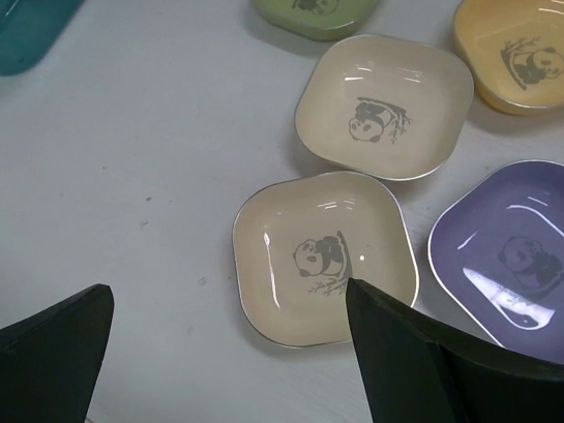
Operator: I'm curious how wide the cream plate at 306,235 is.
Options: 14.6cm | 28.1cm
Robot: 14.6cm
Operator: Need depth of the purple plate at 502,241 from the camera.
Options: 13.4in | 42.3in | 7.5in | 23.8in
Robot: 13.4in
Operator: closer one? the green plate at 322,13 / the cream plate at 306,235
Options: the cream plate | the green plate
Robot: the cream plate
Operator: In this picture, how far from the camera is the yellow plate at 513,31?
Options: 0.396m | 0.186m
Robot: 0.396m
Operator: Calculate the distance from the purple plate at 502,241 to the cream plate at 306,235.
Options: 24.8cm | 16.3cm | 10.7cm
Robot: 16.3cm
